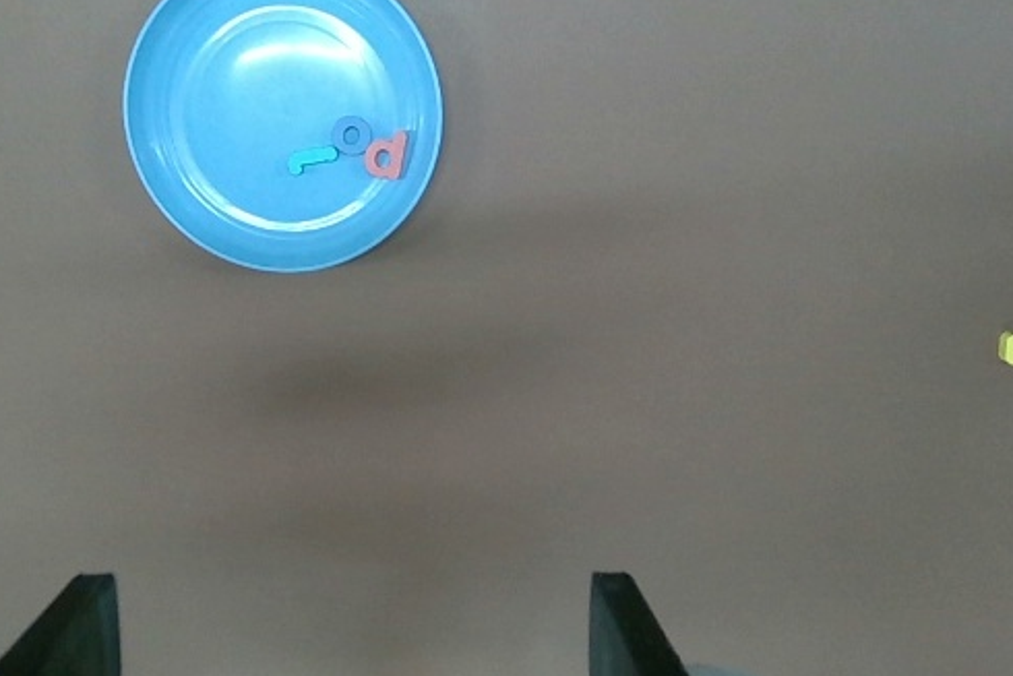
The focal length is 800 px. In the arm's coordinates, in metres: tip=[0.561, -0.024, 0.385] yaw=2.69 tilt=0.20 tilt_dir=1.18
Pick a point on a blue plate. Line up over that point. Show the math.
Blue plate: pixel (284, 98)
Going straight down, the gripper lands at: (383, 221)
Offset right in the picture ≈ -0.063 m
Offset up in the picture ≈ 0.079 m
Picture right, in the arm's axes = (cos(yaw), sin(yaw)) = (cos(2.69), sin(2.69)) = (-0.900, 0.436)
Picture up, in the arm's axes = (-sin(yaw), cos(yaw)) = (-0.436, -0.900)
Move = offset right · picture right + offset up · picture up = -0.063 · (-0.900, 0.436) + 0.079 · (-0.436, -0.900) = (0.022, -0.099) m
New position = tip + move = (0.561, -0.024) + (0.022, -0.099) = (0.583, -0.123) m
Distance to move = √(0.022² + (-0.099)²) = 0.101 m
Lined up before moving (within 0.02 m)? 0.101 ≥ 0.02, so no
